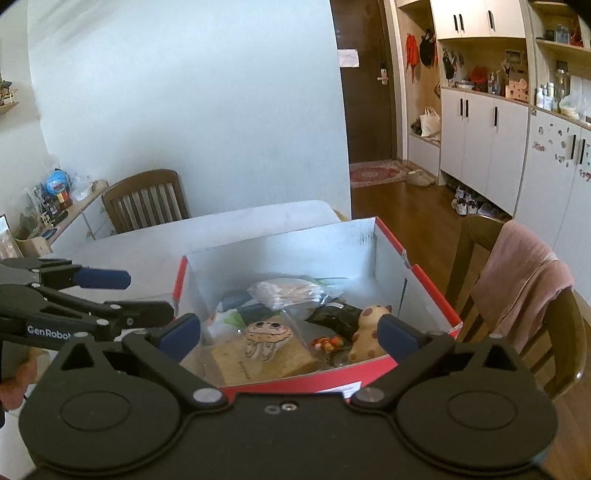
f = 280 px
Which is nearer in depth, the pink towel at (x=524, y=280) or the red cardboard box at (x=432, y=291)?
Of the pink towel at (x=524, y=280) and the red cardboard box at (x=432, y=291), the camera is closer to the red cardboard box.
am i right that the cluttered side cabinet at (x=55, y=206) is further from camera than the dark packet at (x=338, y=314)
Yes.
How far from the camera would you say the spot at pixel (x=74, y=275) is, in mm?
In this image, the depth of the spot at pixel (x=74, y=275) is roughly 159 mm.
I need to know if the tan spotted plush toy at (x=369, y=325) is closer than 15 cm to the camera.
No.
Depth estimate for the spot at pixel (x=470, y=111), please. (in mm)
The distance from the camera to the spot at pixel (x=470, y=111) is 1563 mm.
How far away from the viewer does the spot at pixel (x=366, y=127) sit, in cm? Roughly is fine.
The distance between the lens and the spot at pixel (x=366, y=127) is 264 cm.
